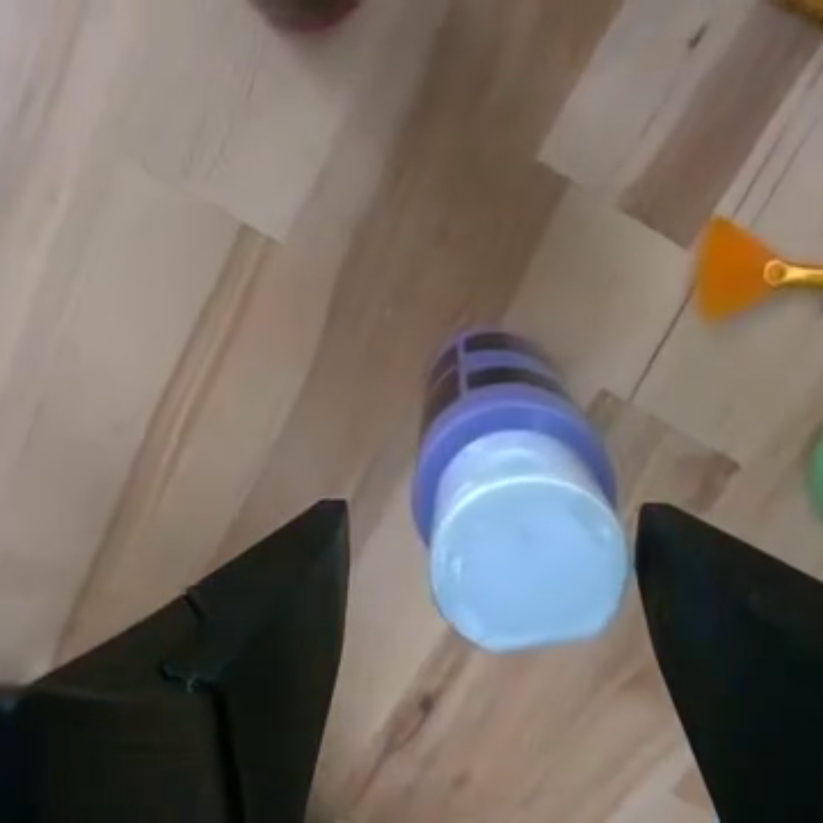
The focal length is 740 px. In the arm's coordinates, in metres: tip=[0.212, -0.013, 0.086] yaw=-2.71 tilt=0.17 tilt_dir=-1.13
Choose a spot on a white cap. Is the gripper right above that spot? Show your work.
White cap: pixel (526, 531)
Going straight down, the gripper lands at: (491, 546)
Offset right in the image ≈ 0.004 m
Offset up in the image ≈ 0.006 m
Image right, in the arm's axes = (cos(yaw), sin(yaw)) = (cos(-2.71), sin(-2.71)) = (-0.908, -0.418)
Image up, in the arm's axes = (-sin(yaw), cos(yaw)) = (0.418, -0.908)
Move = offset right × image right + offset up × image up = 0.004 × (-0.908, -0.418) + 0.006 × (0.418, -0.908) = (-0.001, -0.007) m
Goal = tip + move = (0.212, -0.013) + (-0.001, -0.007) = (0.211, -0.020) m
Distance to move = √((-0.001)² + (-0.007)²) = 0.007 m
Lined up (within 0.02 m)? 0.007 < 0.02, so yes
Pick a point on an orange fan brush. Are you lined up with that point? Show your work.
Orange fan brush: pixel (785, 275)
Going straight down, the gripper lands at: (491, 546)
Offset right in the image ≈ 0.078 m
Offset up in the image ≈ 0.041 m
Image right, in the arm's axes = (cos(yaw), sin(yaw)) = (cos(-2.71), sin(-2.71)) = (-0.908, -0.418)
Image up, in the arm's axes = (-sin(yaw), cos(yaw)) = (0.418, -0.908)
Move = offset right × image right + offset up × image up = 0.078 × (-0.908, -0.418) + 0.041 × (0.418, -0.908) = (-0.054, -0.070) m
Goal = tip + move = (0.212, -0.013) + (-0.054, -0.070) = (0.158, -0.083) m
Distance to move = √((-0.054)² + (-0.070)²) = 0.088 m
Lined up (within 0.02 m)? 0.088 ≥ 0.02, so no
